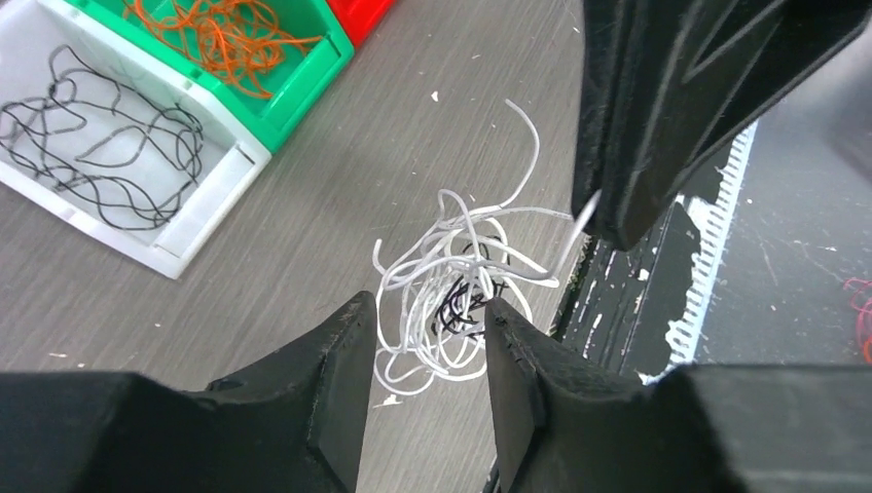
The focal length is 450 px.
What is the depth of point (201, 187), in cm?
32.2
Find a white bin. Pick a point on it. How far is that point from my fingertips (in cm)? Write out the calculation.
Where the fingertips would meet: pixel (428, 302), depth ≈ 14.9 cm
White bin: pixel (68, 174), depth ≈ 34.5 cm
Forward = object depth − fingertip depth = 34.5 − 14.9 = 19.6 cm
Right of the fingertips ≈ -28.6 cm
Down from the fingertips ≈ -7.7 cm
Total distance = √(forward² + right² + down²) = √(19.6² + (-28.6)² + (-7.7)²) = 35.5 cm
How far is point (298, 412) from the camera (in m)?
0.066
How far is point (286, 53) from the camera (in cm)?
40.0
